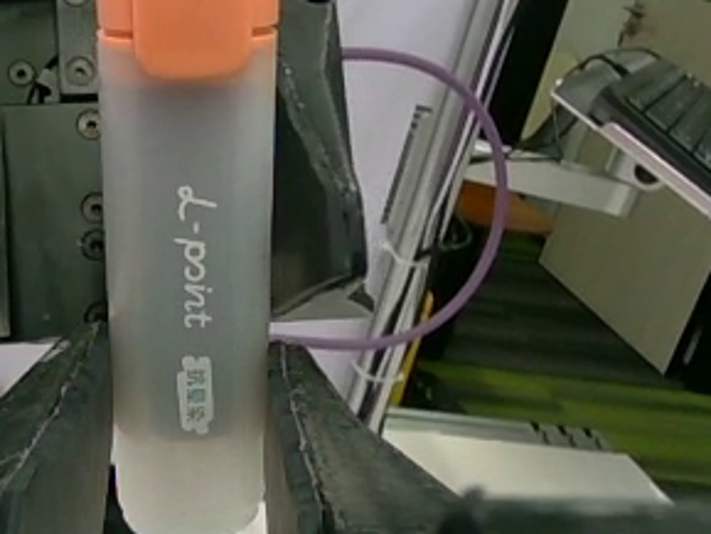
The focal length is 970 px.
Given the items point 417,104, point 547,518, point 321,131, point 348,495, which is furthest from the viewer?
point 417,104

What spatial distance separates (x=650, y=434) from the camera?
2919 millimetres

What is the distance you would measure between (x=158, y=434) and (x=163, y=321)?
1.9cm

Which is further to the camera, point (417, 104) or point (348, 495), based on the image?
point (417, 104)

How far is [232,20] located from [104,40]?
18 mm

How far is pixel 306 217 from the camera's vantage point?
15.2cm

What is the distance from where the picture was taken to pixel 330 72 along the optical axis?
0.572 ft

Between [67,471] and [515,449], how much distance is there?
0.86 meters

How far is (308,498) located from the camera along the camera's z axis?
3.40 inches

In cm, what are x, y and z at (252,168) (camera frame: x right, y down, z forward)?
(-1.4, -1.3, 13.2)

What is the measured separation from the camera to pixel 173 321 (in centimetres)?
13.8

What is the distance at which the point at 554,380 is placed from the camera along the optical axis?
10.067 ft

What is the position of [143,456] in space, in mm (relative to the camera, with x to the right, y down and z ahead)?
(-33, 29, 147)

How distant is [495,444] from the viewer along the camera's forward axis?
0.94m

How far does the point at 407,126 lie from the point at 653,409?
253.2 cm

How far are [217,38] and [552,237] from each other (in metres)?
3.87

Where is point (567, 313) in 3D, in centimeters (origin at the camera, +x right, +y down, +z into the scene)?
(75.8, 16.9, 365.3)

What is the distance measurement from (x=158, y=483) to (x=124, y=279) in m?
0.04

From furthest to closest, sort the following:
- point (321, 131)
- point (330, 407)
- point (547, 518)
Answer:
point (321, 131) → point (330, 407) → point (547, 518)

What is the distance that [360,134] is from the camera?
761mm

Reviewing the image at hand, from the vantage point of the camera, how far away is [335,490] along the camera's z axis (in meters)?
0.09

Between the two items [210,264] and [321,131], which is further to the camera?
[321,131]
